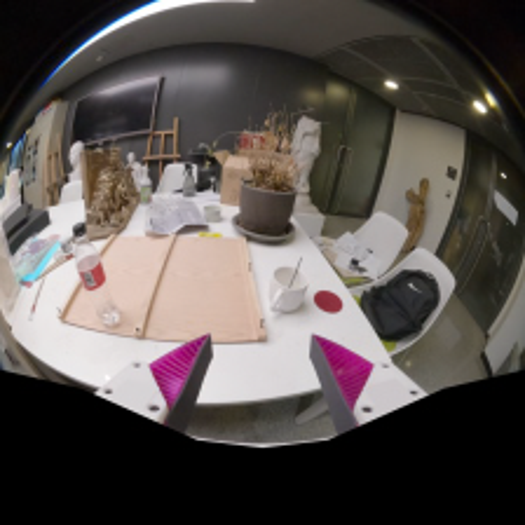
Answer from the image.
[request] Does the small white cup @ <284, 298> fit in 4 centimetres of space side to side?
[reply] no
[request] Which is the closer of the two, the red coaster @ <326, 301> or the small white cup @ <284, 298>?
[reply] the small white cup
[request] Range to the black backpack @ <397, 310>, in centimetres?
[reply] 81.3 centimetres
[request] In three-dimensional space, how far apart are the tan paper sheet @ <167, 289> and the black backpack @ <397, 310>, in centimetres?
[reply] 96.7 centimetres
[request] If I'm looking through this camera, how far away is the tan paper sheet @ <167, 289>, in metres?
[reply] 0.503 metres
